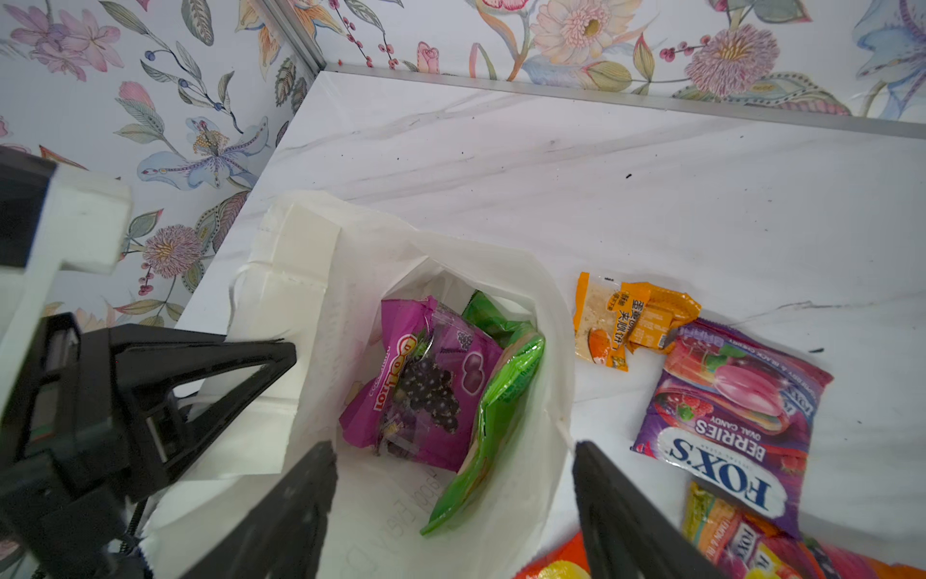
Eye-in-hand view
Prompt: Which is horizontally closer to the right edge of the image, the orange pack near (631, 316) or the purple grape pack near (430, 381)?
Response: the orange pack

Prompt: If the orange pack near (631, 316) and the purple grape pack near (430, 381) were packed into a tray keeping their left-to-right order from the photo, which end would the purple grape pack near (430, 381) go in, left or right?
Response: left

